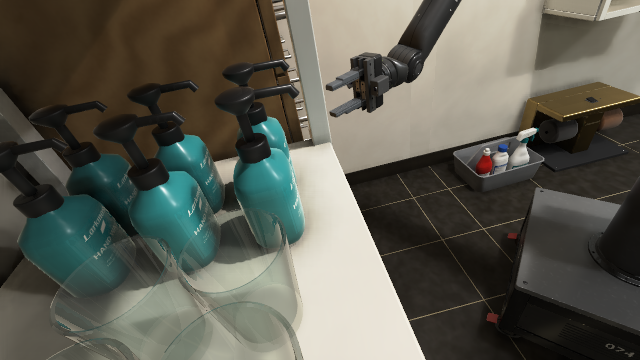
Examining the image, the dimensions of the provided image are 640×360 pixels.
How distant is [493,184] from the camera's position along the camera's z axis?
4.917 feet

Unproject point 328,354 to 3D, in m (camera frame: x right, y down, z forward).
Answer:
(0.006, 0.128, 0.216)

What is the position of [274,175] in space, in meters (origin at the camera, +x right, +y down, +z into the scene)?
(-0.040, -0.004, 0.259)

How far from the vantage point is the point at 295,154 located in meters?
0.440

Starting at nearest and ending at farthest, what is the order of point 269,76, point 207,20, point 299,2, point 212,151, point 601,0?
point 299,2 → point 207,20 → point 269,76 → point 212,151 → point 601,0

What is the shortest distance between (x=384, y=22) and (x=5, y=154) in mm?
1326

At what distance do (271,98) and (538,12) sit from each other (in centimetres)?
155.0

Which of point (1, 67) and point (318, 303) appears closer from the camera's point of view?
point (318, 303)

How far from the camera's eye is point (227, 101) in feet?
0.738

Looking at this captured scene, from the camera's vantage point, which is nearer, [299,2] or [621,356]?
[299,2]

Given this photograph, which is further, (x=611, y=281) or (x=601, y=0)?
(x=601, y=0)

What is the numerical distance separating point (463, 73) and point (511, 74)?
0.908 ft

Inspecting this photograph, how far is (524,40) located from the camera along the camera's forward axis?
1421 millimetres

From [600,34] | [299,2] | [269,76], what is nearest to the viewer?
[299,2]

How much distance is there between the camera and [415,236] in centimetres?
137.6

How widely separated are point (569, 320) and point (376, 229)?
0.776 meters

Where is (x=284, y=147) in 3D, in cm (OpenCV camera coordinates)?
(-4.0, -3.7, 33.4)

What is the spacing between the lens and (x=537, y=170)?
1585 mm

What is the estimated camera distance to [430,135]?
1.645 meters

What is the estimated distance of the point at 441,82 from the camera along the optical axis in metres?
1.469

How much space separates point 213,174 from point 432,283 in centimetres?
109.2

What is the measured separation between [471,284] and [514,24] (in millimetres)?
1187

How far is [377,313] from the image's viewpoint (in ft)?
0.767
